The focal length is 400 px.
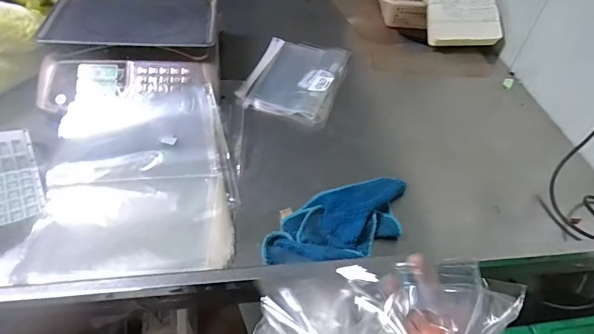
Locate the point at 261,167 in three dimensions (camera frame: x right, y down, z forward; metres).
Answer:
(-0.066, 0.001, 0.732)

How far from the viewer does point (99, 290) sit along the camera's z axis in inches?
20.59

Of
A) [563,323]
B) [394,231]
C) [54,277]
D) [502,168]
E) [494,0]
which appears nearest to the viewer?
[54,277]

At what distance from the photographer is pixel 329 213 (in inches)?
25.23

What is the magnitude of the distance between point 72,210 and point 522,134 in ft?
2.77

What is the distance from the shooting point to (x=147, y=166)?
0.68 meters

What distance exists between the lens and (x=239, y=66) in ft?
3.30

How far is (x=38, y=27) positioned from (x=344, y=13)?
750mm

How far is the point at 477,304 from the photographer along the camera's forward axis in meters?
0.28

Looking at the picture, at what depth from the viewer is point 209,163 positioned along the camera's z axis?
690 mm

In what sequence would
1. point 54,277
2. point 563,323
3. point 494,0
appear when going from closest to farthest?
point 54,277, point 563,323, point 494,0

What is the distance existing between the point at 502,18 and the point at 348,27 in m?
0.39

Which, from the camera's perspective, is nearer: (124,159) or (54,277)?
(54,277)

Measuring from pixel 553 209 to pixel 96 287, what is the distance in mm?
758

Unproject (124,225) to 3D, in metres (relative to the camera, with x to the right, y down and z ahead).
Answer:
(-0.260, 0.088, 0.600)

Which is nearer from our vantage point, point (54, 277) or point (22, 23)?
point (54, 277)

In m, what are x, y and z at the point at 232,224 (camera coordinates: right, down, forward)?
(-0.104, 0.091, 0.634)

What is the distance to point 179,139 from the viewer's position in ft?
2.31

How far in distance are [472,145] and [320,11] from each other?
57.7 cm

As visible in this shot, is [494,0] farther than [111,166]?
Yes

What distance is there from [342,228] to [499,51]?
72.3 cm

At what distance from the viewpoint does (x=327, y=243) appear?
599mm

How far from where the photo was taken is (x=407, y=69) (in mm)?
924
